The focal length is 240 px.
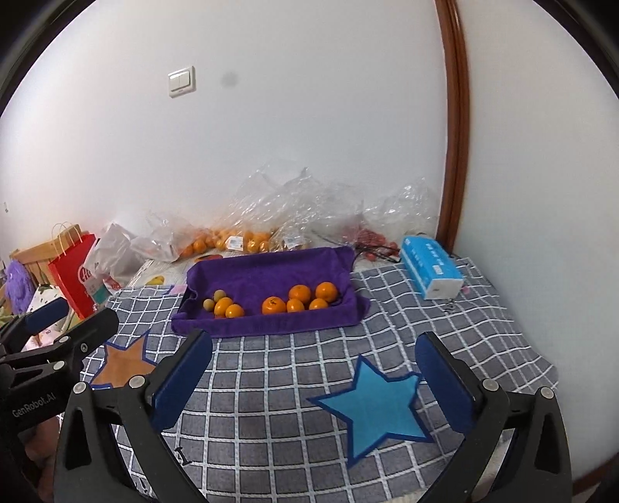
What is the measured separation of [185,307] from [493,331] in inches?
22.95

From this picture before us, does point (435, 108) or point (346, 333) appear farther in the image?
point (435, 108)

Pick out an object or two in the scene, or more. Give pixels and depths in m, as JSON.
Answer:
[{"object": "tray", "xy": [267, 271], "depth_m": 0.543}]

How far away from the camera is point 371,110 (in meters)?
0.54

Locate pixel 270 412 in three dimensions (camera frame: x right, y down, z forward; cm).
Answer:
(-5.7, 19.5, 26.6)

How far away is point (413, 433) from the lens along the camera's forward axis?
0.748ft

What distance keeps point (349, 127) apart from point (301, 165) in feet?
0.57

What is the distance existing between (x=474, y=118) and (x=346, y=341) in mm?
674

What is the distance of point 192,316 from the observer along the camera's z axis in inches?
16.20

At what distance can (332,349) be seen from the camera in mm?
358

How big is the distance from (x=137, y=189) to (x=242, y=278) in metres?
0.52

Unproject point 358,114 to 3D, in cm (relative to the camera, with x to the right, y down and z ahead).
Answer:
(12.0, -40.7, 55.0)

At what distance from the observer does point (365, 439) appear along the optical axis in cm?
23.2

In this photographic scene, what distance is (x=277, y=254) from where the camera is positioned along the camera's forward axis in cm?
55.4

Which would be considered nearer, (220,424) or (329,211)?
(220,424)

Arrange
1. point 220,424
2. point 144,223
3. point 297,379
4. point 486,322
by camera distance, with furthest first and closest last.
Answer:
point 144,223, point 486,322, point 297,379, point 220,424

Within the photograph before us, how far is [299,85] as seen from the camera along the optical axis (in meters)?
0.50

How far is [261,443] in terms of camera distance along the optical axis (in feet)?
0.76
